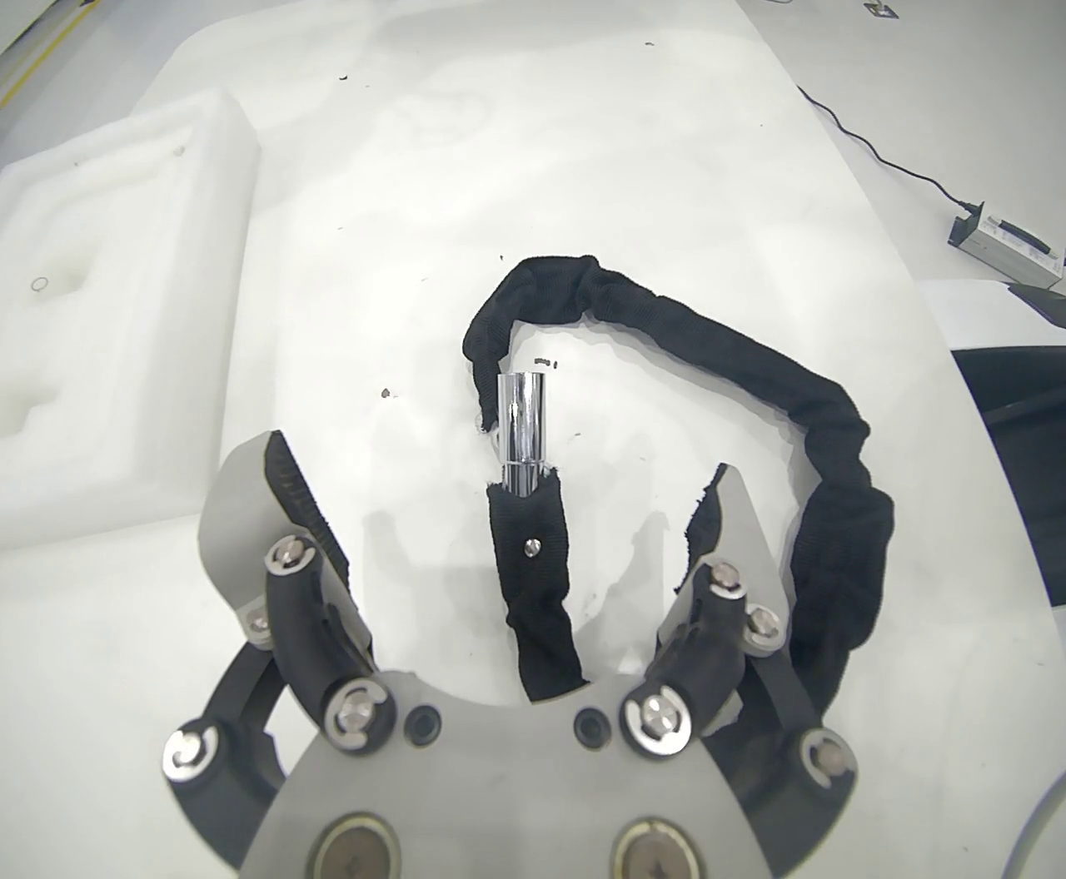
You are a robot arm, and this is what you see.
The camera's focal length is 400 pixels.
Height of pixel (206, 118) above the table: 0.04 metres
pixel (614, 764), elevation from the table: 0.11 metres
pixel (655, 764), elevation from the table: 0.11 metres
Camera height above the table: 0.17 metres
